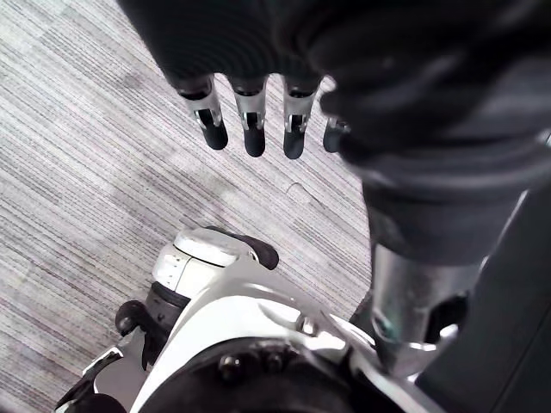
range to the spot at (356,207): 66 centimeters
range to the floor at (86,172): 54 centimeters
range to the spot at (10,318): 51 centimeters
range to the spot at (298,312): 13 centimeters
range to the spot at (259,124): 17 centimeters
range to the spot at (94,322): 54 centimeters
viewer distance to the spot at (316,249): 64 centimeters
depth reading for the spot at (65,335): 53 centimeters
